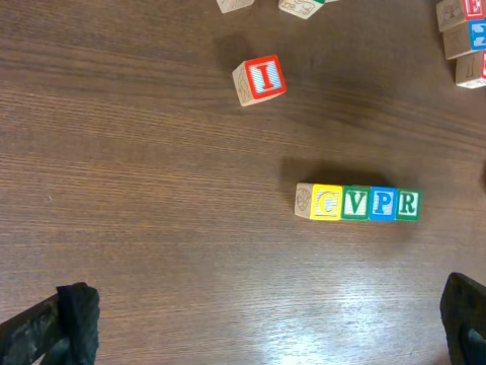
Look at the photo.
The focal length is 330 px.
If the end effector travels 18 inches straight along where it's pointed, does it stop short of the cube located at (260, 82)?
No
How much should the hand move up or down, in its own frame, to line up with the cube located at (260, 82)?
Up by 1.2 inches
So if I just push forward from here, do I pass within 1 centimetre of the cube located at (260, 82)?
No
